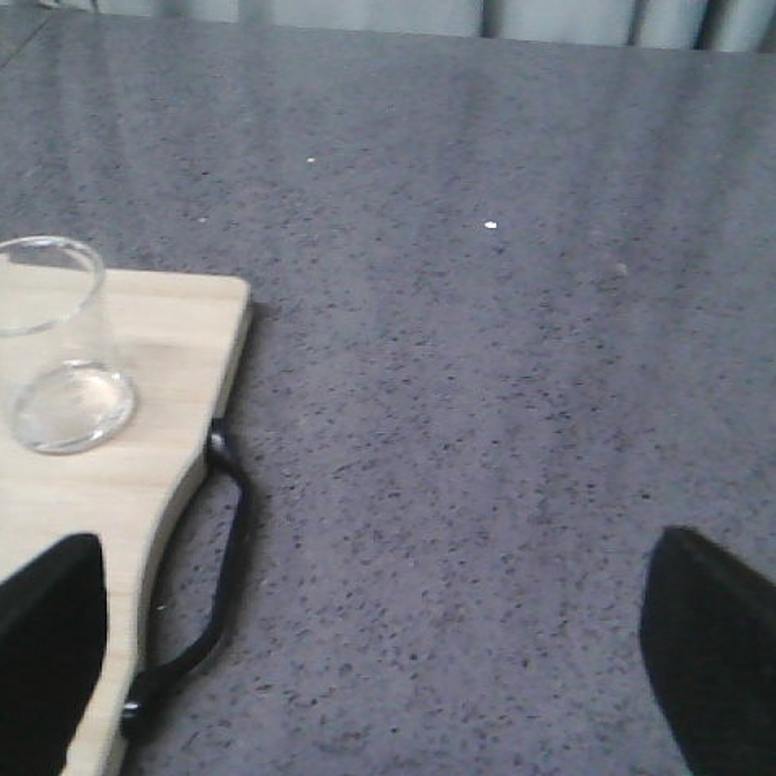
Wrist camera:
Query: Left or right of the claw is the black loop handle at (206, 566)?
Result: left
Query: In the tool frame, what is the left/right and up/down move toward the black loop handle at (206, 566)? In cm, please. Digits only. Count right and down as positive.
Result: -6.1, 8.6
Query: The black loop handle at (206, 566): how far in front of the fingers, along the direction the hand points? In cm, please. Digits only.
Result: 13.1
